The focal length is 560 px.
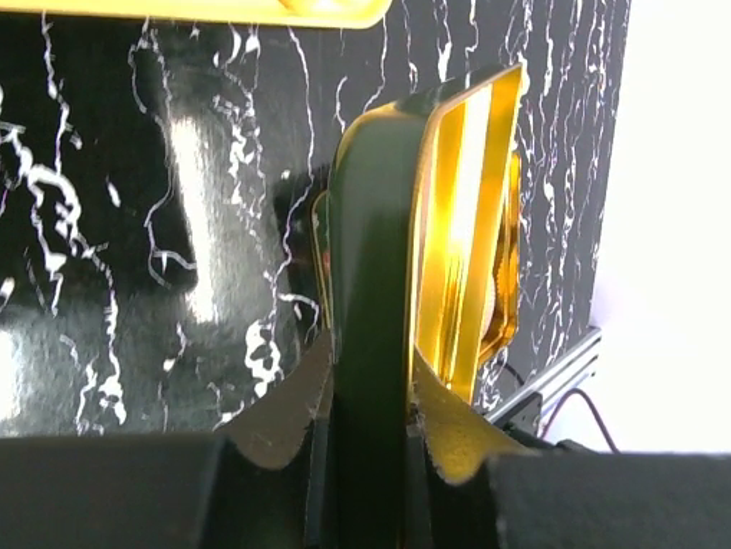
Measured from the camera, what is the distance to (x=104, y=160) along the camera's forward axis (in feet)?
0.832

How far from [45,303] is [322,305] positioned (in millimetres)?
172

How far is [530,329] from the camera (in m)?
0.649

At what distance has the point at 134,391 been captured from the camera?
291 millimetres

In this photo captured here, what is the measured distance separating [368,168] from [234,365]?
10.66 inches

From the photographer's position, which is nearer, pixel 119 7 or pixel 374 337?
pixel 374 337

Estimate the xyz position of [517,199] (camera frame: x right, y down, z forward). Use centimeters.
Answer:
(12.9, -6.4, 46.9)

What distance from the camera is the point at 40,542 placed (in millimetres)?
30

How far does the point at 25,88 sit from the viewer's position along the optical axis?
0.225m

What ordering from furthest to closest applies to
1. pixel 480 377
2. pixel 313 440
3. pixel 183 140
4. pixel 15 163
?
pixel 480 377, pixel 183 140, pixel 15 163, pixel 313 440

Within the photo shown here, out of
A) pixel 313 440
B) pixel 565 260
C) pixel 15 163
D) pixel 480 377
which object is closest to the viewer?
pixel 313 440

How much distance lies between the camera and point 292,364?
372 mm

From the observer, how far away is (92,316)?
0.266 metres

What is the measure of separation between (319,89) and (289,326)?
0.148 metres

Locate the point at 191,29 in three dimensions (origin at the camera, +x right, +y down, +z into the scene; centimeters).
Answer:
(-8.4, -11.8, 27.0)

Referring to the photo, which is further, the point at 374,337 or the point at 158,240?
the point at 158,240

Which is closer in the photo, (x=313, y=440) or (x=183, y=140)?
(x=313, y=440)

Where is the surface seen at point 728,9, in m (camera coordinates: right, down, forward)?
(0.421, -0.307, 0.628)

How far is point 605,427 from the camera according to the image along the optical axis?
876 millimetres

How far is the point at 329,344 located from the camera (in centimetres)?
12.8

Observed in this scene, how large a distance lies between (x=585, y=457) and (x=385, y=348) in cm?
6.0

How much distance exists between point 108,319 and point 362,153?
227mm

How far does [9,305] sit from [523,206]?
1.510 feet
